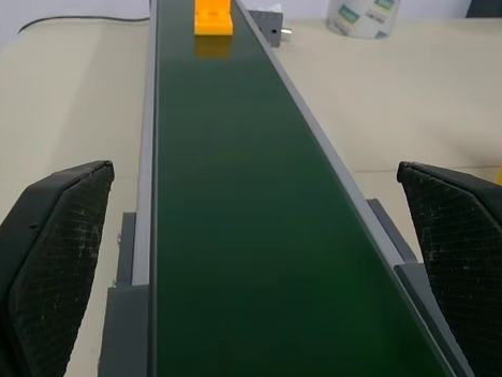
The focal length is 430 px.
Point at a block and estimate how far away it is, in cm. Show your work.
Position in the image: (215, 6)
Edge pixels: (194, 6), (231, 6)
Size in the image = 231 - 194 = 37 px
Real size: about 2.9 cm
Distance from the camera = focal length * real size / size in the image = 430 * 2.9 / 37 = 33.7 cm
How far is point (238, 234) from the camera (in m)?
0.150
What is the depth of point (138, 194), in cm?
16.6
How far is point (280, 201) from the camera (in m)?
0.167
